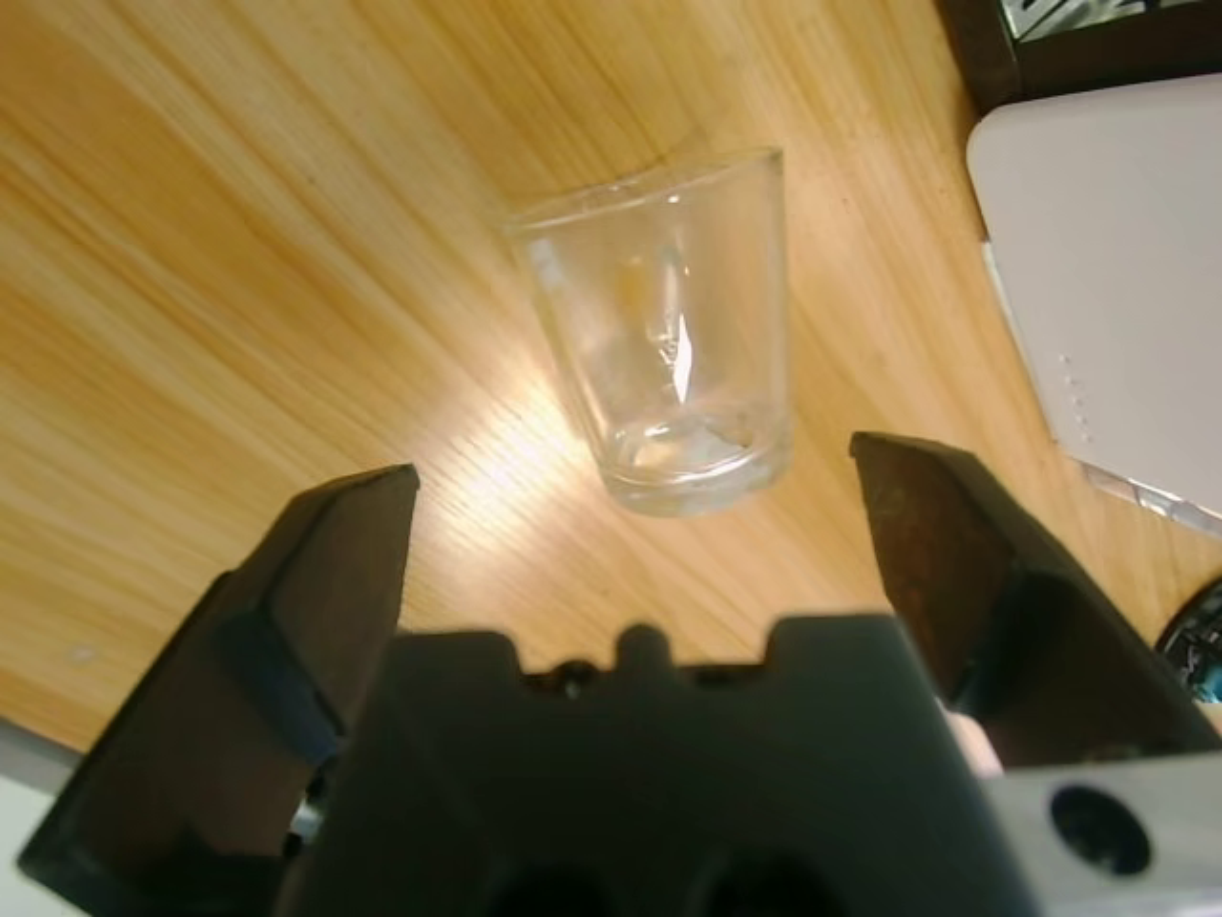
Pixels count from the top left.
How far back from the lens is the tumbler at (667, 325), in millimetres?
About 201 mm.
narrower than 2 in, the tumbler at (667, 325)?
Nope
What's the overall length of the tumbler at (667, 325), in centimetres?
I'd say 12.8 cm.
